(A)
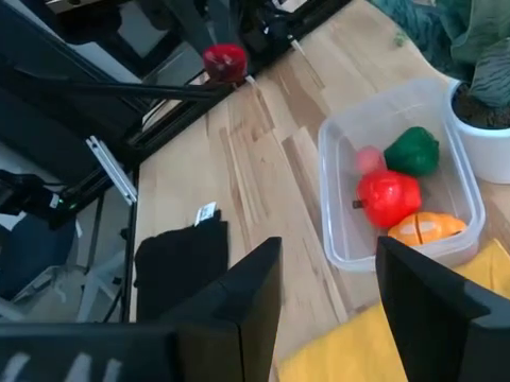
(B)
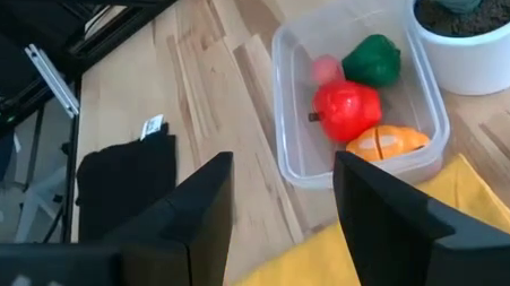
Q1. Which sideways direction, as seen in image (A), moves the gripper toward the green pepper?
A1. right

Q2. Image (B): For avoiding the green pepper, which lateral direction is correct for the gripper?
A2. left

